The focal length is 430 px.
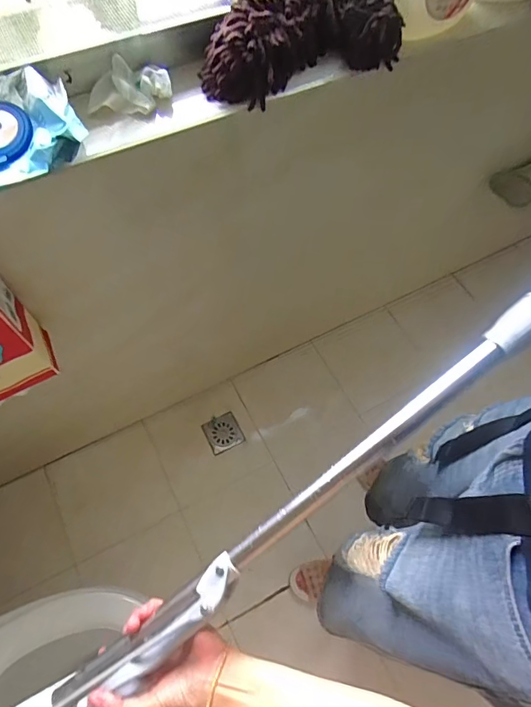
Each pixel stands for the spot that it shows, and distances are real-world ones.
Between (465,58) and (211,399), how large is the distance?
3.400 feet

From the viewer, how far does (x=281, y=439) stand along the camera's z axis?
4.527 ft

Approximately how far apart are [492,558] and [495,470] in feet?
0.28

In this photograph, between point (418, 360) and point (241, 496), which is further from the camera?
point (418, 360)

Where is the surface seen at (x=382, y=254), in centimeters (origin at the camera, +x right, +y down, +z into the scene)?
(37.7, -32.3, 142.8)

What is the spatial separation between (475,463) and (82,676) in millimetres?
485

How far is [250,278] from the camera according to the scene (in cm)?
130.0

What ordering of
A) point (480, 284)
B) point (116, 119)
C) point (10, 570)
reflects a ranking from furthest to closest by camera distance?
point (480, 284) → point (10, 570) → point (116, 119)

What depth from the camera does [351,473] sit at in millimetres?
385

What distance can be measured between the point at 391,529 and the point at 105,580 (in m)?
0.89

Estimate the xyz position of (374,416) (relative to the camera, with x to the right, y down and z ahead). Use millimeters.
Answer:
(362, 212, 1480)

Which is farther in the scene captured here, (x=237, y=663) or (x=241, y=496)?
(x=241, y=496)

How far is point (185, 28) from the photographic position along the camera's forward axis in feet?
1.73

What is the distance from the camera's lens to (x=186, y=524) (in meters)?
1.25

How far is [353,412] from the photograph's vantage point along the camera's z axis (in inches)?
58.25

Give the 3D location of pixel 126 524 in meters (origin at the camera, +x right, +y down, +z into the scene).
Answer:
(-0.407, 0.501, 1.232)

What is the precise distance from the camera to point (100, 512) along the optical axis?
1.24 m

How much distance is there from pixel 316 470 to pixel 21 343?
3.265 ft

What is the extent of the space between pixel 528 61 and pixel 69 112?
0.82 meters

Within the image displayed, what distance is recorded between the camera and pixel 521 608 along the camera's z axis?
1.197 feet

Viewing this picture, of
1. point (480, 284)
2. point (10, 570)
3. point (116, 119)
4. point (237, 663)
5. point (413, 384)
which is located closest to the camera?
point (237, 663)

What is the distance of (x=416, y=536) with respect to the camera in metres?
0.60

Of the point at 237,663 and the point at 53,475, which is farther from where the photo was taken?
the point at 53,475
